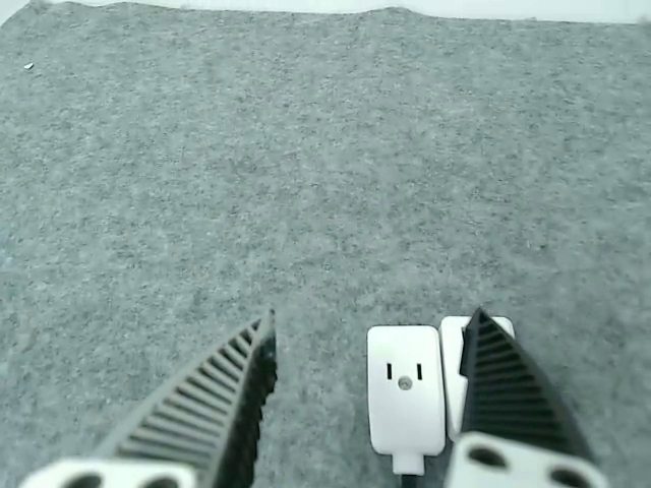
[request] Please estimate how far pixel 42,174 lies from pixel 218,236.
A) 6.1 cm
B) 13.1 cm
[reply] B
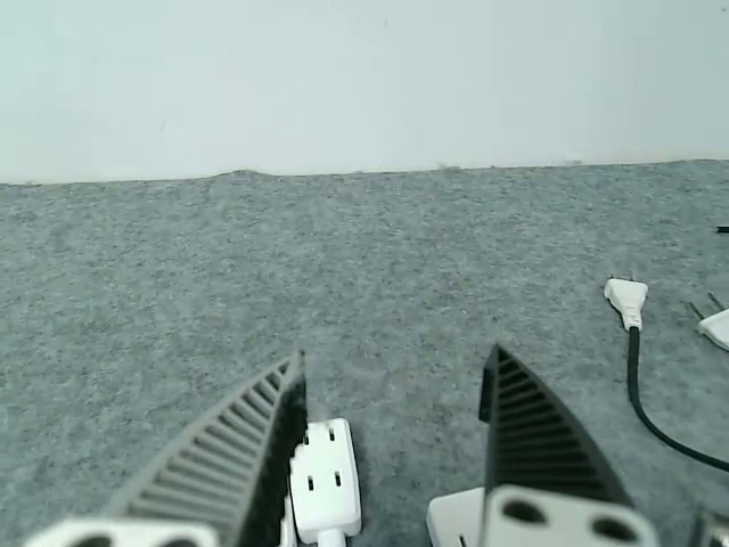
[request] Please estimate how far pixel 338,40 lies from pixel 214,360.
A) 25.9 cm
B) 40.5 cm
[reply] A
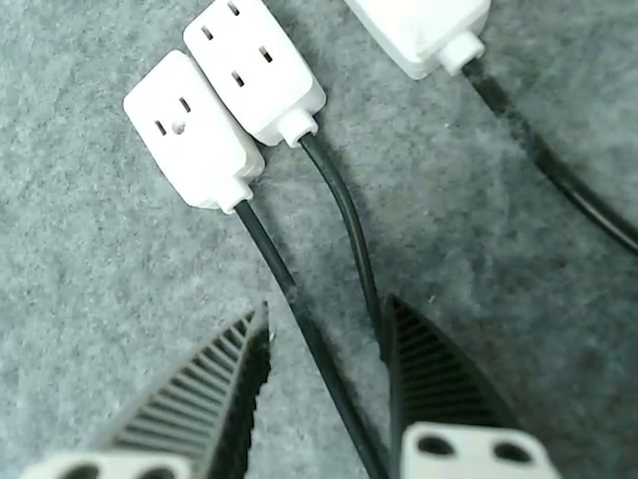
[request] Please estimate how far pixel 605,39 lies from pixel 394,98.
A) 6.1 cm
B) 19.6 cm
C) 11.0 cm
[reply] A
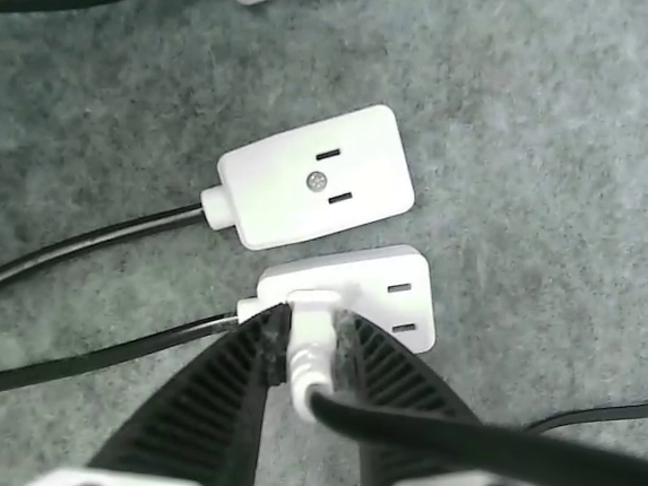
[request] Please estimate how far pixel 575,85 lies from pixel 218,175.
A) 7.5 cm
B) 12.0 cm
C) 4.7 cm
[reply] B
